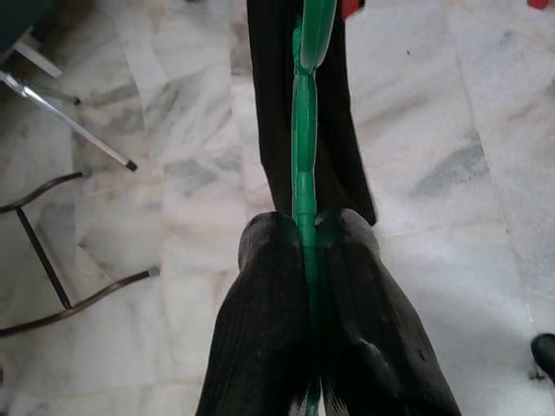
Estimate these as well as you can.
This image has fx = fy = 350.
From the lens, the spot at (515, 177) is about 77.0 cm away.
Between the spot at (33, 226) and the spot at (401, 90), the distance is 118.7 cm.
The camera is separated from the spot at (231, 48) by 106.9 cm.
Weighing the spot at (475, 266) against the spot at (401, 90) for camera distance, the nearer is the spot at (475, 266).
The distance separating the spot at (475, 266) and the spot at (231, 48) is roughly 90.1 cm.
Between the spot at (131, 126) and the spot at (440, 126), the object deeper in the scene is the spot at (131, 126).
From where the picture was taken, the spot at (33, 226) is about 111.8 cm away.
